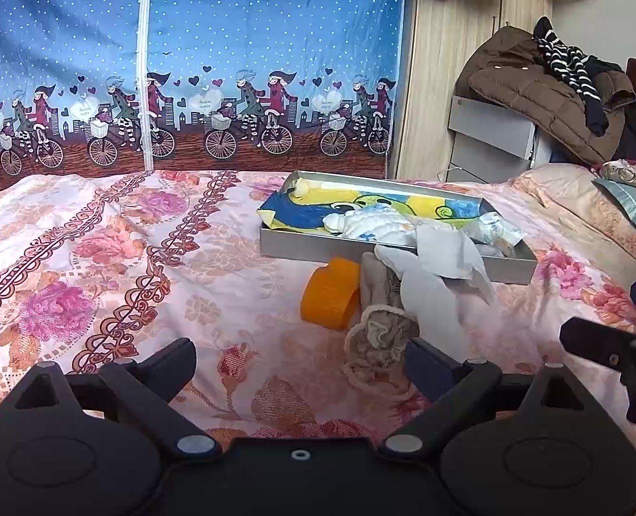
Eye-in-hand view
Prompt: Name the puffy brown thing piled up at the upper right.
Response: A quilted coat or jacket

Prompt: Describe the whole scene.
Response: A black two-fingered gripper faces a bed covered with a pink floral bedspread. On the bed is a shallow grey tray holding colourful and white fabric items, with an orange object, a beige pouch and some white material in front of it. Behind are a blue curtain printed with couples on bicycles, wooden cabinet doors and a pile of clothes with a brown coat.

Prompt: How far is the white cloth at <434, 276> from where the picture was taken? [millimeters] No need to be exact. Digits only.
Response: 332

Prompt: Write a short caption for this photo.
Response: A robot gripper faces a grey tray of fabric items on a floral bedspread.

